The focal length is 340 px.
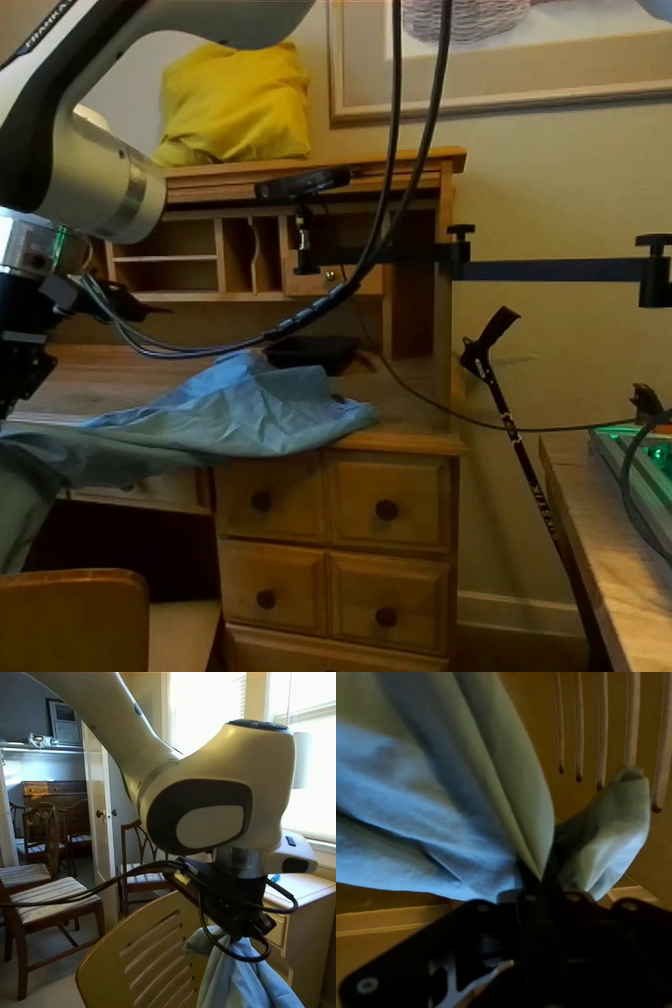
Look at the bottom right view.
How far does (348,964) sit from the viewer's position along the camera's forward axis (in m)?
1.02

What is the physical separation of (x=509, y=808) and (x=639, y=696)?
10.00 inches

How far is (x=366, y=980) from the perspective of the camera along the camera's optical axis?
84 millimetres

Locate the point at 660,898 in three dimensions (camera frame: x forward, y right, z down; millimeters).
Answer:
(413, 179, 67)

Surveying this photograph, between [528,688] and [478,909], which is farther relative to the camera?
[528,688]

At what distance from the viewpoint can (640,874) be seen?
0.43 metres

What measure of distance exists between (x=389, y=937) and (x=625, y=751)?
3.356 feet

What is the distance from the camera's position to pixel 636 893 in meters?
0.44

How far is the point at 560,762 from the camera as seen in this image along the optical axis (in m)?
0.49

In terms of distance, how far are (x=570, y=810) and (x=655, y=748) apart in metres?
0.17

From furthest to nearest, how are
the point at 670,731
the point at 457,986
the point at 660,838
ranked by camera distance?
1. the point at 660,838
2. the point at 670,731
3. the point at 457,986

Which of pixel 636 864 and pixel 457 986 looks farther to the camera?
pixel 636 864

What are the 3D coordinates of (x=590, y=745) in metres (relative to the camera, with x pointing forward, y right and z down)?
(0.426, 0.104, -0.115)

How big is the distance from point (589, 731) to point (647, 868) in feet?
0.58

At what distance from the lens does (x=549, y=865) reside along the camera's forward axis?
0.538 ft

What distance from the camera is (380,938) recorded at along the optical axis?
1.14 m

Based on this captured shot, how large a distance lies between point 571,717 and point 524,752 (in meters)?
0.31

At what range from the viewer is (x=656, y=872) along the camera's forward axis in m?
0.41

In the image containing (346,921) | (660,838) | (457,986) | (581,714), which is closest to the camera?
(457,986)

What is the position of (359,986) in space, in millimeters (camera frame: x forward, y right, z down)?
(81, -36, 36)

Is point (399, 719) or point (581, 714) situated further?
point (581, 714)

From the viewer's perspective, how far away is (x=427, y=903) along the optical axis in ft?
4.18

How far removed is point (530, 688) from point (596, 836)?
37.5 cm
